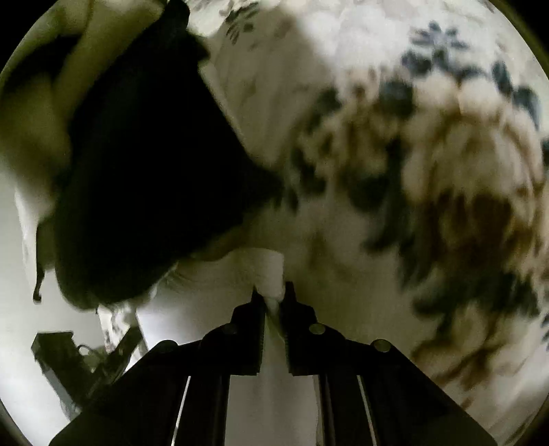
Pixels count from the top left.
<question>Which one is deeper in the image, pixel (285, 137) or pixel (259, 329)?</question>
<answer>My answer is pixel (285, 137).</answer>
<question>Which one is deeper in the image, pixel (255, 366) or pixel (280, 291)?</question>
<answer>My answer is pixel (280, 291).</answer>
<question>Which one is deeper in the image, pixel (257, 283) or pixel (376, 390)?</question>
<answer>My answer is pixel (257, 283).</answer>
<question>Depth estimate for pixel (233, 280), please.</question>
<answer>11.7 centimeters or so.</answer>
<question>What is the direct line distance between pixel (257, 283) and pixel (285, 137)?</question>
<answer>8.2 centimeters</answer>
<question>I'd like to know the distance between pixel (376, 390) and pixel (259, 329).</question>
<answer>Roughly 5.4 centimeters in a straight line.</answer>
<question>Checking: how far is pixel (233, 280) from pixel (255, 366)?</question>
<answer>Somewhere around 6.0 centimeters.</answer>
